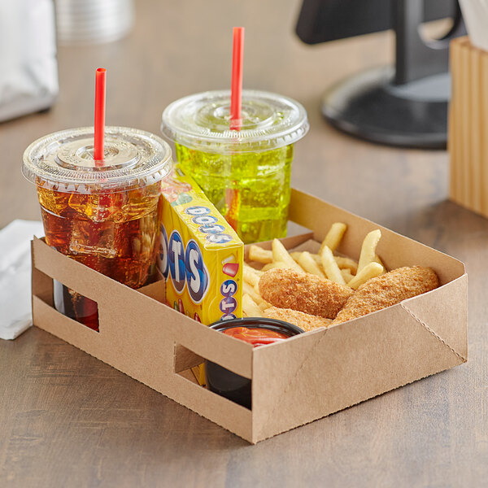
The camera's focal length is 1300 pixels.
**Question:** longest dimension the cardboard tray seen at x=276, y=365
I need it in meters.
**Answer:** Best guess, 0.287 m.

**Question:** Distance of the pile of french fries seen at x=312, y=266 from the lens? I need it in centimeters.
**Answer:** The depth is 97.3 cm.

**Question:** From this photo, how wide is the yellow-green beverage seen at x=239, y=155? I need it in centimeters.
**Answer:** About 9.8 cm.

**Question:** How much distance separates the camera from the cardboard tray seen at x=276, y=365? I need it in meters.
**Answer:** 0.812 m, roughly.

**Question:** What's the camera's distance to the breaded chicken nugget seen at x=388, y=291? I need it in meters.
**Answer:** 0.906 m.

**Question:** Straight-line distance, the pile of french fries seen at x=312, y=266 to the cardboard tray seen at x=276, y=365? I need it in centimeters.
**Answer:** Close to 17.4 cm.

